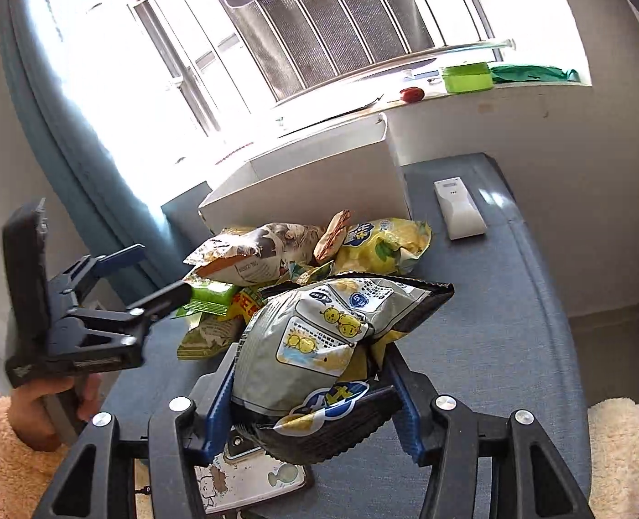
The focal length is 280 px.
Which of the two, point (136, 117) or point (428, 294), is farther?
point (136, 117)

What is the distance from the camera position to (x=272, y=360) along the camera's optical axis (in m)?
0.08

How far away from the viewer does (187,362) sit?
306mm

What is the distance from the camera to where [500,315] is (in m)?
0.19

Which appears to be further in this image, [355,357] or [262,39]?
[262,39]

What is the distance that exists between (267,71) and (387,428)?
108.6 cm

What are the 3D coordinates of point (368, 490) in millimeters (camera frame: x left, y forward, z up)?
(-33, 132, -146)

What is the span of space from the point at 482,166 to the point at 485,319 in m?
0.32

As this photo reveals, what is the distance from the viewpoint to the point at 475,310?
20.8cm

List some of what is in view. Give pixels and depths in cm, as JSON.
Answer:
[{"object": "blue-grey table", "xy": [498, 350], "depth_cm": 17.1}, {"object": "white remote", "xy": [457, 208], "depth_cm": 28.5}, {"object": "phone", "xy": [247, 477], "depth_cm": 15.6}, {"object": "grey snack bag", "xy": [316, 336], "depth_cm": 8.4}]

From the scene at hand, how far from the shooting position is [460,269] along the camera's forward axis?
251 mm

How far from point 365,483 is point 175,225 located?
0.85m

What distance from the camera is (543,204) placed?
0.45 m

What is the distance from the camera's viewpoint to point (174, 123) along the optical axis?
3.007 feet

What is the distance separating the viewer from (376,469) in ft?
0.47

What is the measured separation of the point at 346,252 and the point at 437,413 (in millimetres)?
217

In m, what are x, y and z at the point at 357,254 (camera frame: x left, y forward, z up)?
(-0.037, 0.272, 0.005)
